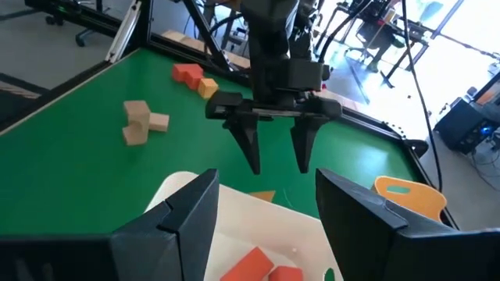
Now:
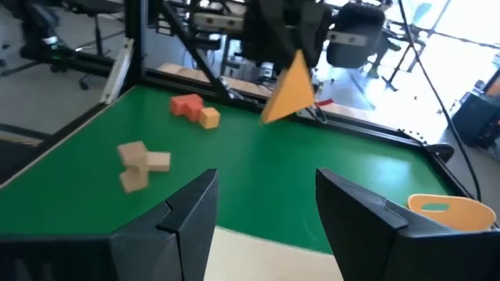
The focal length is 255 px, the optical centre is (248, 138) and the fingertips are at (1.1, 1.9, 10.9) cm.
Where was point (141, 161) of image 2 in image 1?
[144, 119]
